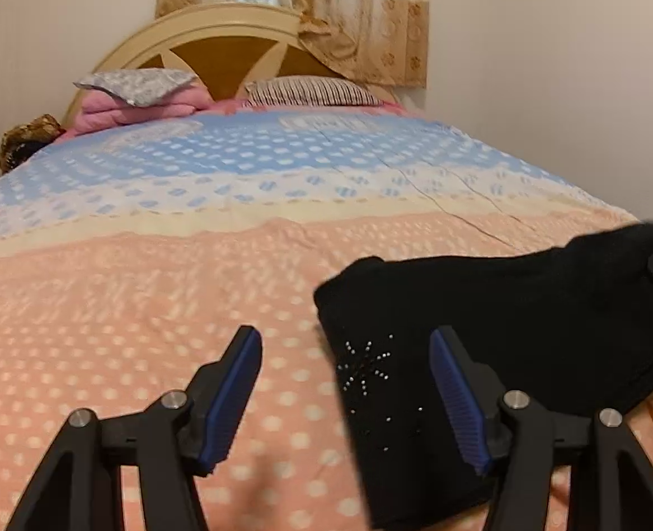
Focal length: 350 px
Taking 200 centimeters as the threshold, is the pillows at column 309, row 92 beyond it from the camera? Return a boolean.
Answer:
false
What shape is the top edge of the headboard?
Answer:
The top edge of the headboard is a rounded arch.
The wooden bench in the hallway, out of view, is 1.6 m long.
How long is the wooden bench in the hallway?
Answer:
The wooden bench in the hallway is 1.6 m long.
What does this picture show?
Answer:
A gripper's two jaws reach over a bed with a patterned bedspread, a folded black garment and pillows near the headboard.
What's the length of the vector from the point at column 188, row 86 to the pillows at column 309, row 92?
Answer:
54.5 centimeters
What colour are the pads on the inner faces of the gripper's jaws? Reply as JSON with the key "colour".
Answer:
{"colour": "blue"}
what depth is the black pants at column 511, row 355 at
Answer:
17.2 centimeters
